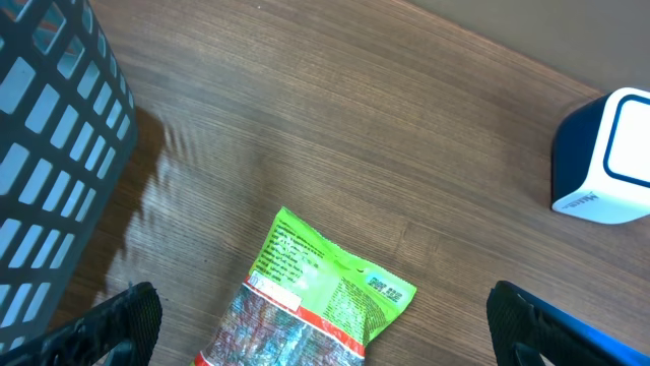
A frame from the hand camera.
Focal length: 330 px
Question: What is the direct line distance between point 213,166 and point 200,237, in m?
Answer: 0.072 m

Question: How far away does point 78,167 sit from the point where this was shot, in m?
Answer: 0.228 m

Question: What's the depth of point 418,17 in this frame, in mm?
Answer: 434 mm

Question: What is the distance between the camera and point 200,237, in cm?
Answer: 30.9 cm

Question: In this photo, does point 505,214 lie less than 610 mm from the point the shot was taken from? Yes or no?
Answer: yes

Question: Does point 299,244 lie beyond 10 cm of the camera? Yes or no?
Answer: yes

